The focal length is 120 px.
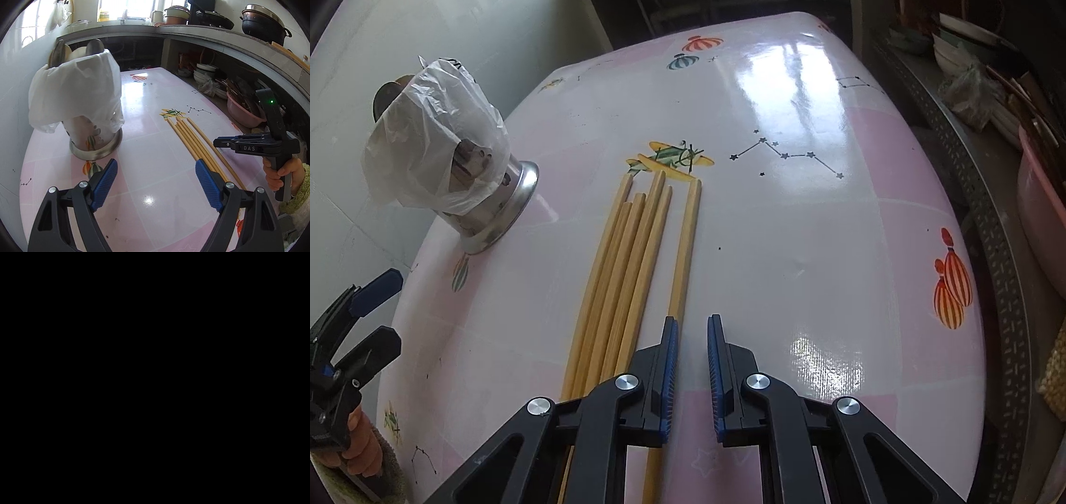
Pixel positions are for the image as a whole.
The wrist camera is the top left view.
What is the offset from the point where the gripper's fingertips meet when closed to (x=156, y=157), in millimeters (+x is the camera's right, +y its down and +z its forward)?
(3, 12, 80)

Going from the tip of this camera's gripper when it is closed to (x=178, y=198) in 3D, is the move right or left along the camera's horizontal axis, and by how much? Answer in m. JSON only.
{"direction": "right", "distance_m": 0.036}

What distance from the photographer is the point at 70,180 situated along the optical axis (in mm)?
152

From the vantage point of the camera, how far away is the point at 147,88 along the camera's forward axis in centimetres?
39.7

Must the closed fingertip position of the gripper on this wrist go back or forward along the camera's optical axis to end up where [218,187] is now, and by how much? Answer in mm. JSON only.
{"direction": "back", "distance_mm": 59}

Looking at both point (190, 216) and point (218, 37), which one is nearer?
point (190, 216)

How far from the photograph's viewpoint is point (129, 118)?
0.905ft

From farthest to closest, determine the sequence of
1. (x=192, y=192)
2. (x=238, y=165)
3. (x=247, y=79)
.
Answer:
(x=247, y=79) → (x=238, y=165) → (x=192, y=192)

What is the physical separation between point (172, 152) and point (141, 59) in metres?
1.41

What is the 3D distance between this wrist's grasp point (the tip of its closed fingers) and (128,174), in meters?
0.08

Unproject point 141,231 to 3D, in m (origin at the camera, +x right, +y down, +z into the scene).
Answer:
(-0.018, 0.137, 0.118)

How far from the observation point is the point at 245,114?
43.9 cm

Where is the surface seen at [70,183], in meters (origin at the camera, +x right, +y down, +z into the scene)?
(-0.141, 0.089, 0.148)

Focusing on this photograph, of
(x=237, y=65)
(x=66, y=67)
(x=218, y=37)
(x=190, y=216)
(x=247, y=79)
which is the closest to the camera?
(x=66, y=67)

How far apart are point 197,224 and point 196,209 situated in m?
0.03

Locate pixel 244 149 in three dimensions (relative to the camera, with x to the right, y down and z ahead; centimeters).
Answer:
(13.5, 2.8, 14.3)

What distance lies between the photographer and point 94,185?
0.07 m

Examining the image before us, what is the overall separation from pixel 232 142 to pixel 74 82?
0.24m

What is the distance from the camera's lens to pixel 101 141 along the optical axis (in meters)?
0.18

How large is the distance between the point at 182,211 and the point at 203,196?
0.144ft

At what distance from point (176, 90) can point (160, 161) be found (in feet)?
0.95

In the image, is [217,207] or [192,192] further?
[192,192]

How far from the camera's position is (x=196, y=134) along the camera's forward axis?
260 millimetres

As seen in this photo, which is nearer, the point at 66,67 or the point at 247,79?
the point at 66,67

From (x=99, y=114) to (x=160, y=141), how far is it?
0.455 feet

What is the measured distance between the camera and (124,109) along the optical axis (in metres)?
0.30

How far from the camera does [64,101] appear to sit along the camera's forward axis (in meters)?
0.09
